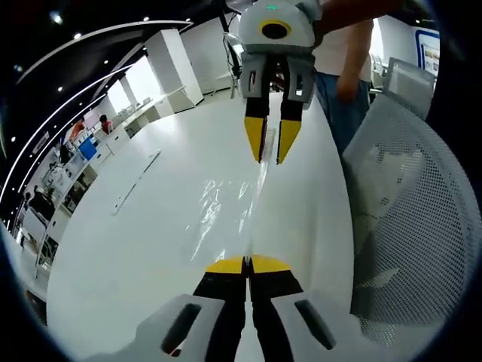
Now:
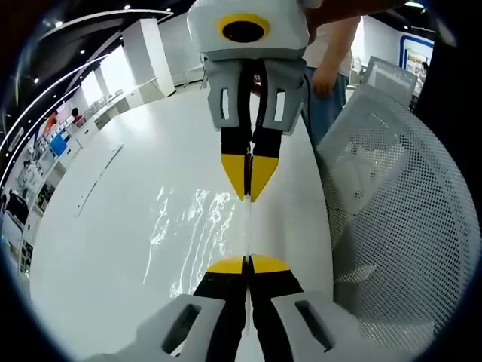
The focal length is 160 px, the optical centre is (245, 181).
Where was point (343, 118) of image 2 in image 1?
[366, 125]
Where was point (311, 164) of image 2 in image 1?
[339, 171]
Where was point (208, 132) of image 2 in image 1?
[241, 140]
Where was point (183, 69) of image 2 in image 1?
[210, 77]
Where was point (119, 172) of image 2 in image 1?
[154, 177]
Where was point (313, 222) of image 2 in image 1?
[340, 225]
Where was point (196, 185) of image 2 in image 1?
[232, 191]
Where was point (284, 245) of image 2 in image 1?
[312, 246]
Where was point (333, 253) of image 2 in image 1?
[357, 255]
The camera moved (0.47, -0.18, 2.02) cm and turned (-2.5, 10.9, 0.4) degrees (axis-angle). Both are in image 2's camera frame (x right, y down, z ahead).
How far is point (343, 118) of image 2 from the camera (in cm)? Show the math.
Match in image 1: (366, 125)
Lens distortion: too large to triangulate
Depth ≈ 21.9 cm
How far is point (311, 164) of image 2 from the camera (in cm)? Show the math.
Match in image 1: (339, 171)
Lens distortion: too large to triangulate
Depth ≈ 26.5 cm
